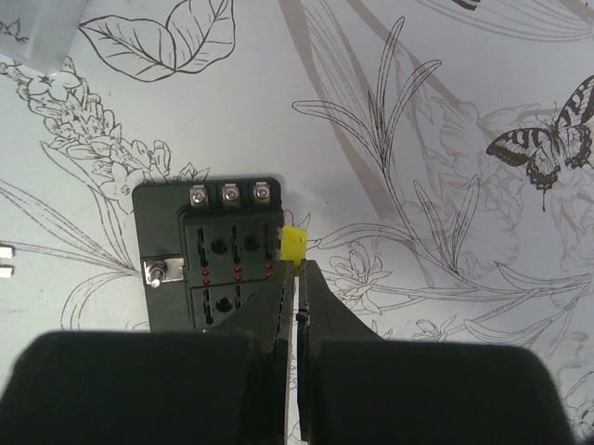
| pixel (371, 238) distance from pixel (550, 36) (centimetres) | 16 |
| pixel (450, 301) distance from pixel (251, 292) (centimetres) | 14 |
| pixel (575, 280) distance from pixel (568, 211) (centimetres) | 6 |
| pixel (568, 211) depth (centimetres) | 25 |
